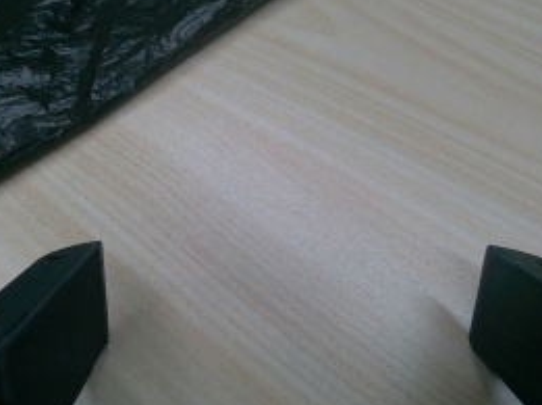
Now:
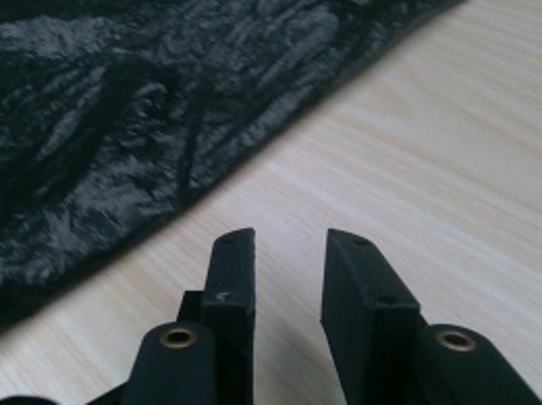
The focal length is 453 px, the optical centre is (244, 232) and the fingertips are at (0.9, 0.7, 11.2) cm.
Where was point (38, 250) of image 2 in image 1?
out of view
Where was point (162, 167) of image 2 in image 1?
[61, 80]
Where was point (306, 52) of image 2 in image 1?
out of view
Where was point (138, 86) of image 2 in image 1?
out of view
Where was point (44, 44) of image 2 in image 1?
out of view
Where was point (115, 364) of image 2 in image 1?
out of view
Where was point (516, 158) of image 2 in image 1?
[441, 75]
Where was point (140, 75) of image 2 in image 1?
out of view
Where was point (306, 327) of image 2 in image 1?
[211, 243]
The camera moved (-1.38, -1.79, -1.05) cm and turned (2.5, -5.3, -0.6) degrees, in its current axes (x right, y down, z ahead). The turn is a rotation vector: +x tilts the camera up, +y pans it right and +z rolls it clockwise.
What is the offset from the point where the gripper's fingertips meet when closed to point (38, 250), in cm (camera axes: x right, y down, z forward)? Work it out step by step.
In image 1: out of view, so can't triangulate
Estimated depth ≈ 13.7 cm
Right of the camera = (x − centre x) × depth / focal length = (38 − 244) × 13.7 / 453 = -6.2 cm
Down from the camera = (y − centre y) × depth / focal length = (250 − 232) × 13.7 / 453 = 0.5 cm
From the fingertips = (right, down, depth) − fingertips = (-6.2, 0.5, 13.7) − (0.9, 0.7, 11.2) = (-7.1, -0.2, 2.5) cm
Would closing now pinch that exact spot? no
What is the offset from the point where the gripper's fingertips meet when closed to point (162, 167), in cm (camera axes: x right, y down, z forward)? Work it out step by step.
In image 1: (61, 80)
Lens distortion: small
Corrected for the turn = (61, 80) rotated by (-2.5, 5.3, 0.6) degrees = (112, 105)
Parallax in y = 105 − 167 = -62 px
Pixels from centre = 105 − 232 = -127 px
Depth = (focal length × move down − pixels from centre × move ahead) / parallax = (453 × (-1.79) − (-127) × (-1.05)) / (-62) = (-810.87 − 133.35) / (-62) = -944.22 / (-62) = 15.2 cm
Right of the camera = (x − centre x) × depth / focal length = (162 − 244) × 15.2 / 453 = -2.8 cm
Down from the camera = (y − centre y) × depth / focal length = (167 − 232) × 15.2 / 453 = -2.2 cm
From the fingertips = (right, down, depth) − fingertips = (-2.8, -2.2, 15.2) − (0.9, 0.7, 11.2) = (-3.7, -2.9, 4.0) cm
Would closing now pinch that exact spot? no
